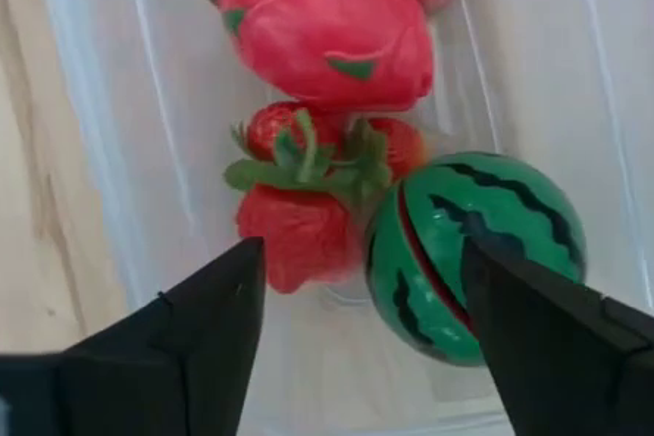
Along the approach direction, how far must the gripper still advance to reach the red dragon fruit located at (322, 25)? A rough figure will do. 4 cm
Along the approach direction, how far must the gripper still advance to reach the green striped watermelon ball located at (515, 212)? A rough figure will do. 1 cm
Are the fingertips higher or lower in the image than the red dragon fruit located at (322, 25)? lower
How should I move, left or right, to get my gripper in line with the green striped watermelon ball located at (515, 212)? right
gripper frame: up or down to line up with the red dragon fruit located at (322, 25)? up
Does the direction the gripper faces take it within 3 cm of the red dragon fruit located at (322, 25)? no
